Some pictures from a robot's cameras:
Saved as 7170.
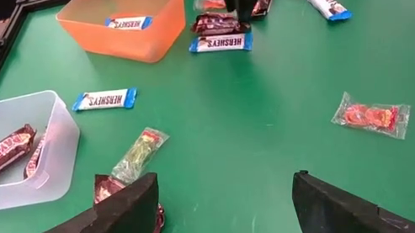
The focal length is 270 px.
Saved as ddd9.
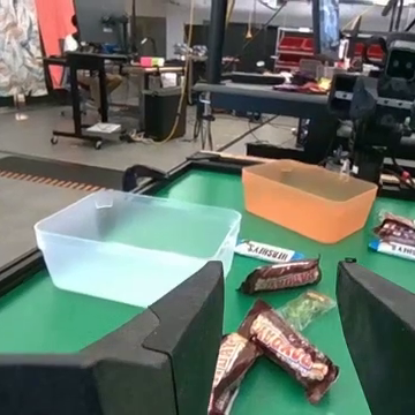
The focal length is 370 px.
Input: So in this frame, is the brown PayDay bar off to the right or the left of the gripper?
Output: Right.
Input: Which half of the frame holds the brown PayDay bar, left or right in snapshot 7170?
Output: Left.
